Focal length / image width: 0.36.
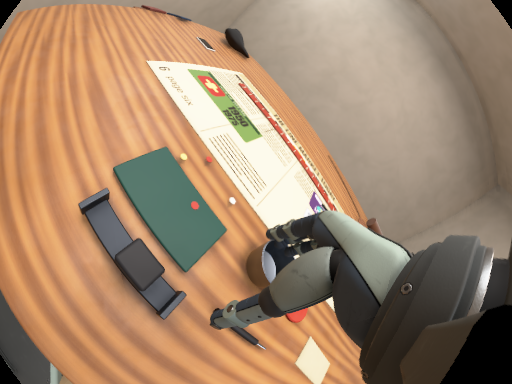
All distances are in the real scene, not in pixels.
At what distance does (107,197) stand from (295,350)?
1.699ft

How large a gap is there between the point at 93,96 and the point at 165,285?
41.9 centimetres

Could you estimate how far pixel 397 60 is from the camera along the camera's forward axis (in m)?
1.395

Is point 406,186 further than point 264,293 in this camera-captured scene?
Yes

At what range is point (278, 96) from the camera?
116.4cm

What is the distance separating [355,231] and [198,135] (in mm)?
441

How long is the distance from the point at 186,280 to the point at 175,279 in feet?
0.065

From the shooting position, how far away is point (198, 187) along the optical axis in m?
0.374

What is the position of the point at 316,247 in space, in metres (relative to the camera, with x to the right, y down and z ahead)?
(0.054, 0.049, 0.151)

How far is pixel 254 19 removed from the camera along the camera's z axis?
1.904 metres

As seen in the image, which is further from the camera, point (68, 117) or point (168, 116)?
point (168, 116)

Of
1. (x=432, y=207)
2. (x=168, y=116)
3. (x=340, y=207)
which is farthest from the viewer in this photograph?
(x=432, y=207)

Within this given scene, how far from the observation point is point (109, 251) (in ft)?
0.605

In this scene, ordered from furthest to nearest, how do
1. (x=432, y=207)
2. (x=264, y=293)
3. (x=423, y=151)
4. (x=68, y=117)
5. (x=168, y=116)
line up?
(x=432, y=207)
(x=423, y=151)
(x=168, y=116)
(x=68, y=117)
(x=264, y=293)

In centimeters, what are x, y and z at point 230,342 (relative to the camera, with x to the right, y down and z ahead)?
(-4.7, 27.6, 25.4)

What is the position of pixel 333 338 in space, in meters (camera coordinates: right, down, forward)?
(0.264, 0.499, 0.442)

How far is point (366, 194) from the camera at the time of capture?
2398 mm

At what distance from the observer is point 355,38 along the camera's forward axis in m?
1.519

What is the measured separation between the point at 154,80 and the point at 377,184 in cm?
278.3

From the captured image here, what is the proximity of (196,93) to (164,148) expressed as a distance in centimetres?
28.5

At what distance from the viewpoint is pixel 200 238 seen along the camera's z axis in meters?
0.312

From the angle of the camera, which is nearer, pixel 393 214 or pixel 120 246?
pixel 120 246

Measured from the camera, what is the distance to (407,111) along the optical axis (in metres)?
1.640
